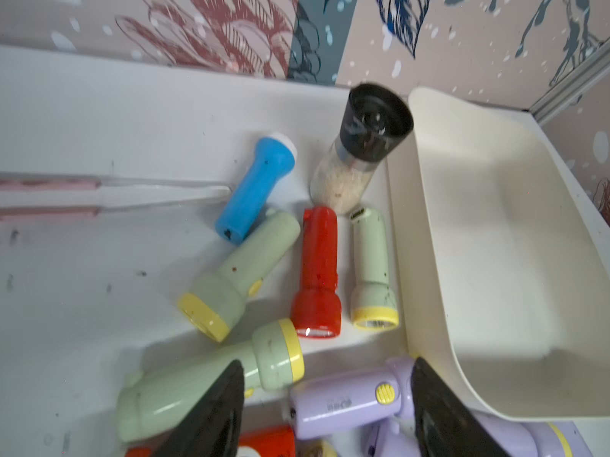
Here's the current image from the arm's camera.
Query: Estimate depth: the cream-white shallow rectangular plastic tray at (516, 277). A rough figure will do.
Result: 0.34 m
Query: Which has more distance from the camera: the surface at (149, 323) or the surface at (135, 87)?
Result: the surface at (135, 87)
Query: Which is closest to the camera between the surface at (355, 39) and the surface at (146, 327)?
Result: the surface at (146, 327)
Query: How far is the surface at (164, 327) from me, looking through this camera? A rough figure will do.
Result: 0.22 m
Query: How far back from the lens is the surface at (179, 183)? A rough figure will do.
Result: 0.28 m
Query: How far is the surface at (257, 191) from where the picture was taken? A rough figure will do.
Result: 0.26 m
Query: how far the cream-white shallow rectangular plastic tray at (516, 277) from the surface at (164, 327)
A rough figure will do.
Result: 0.43 m
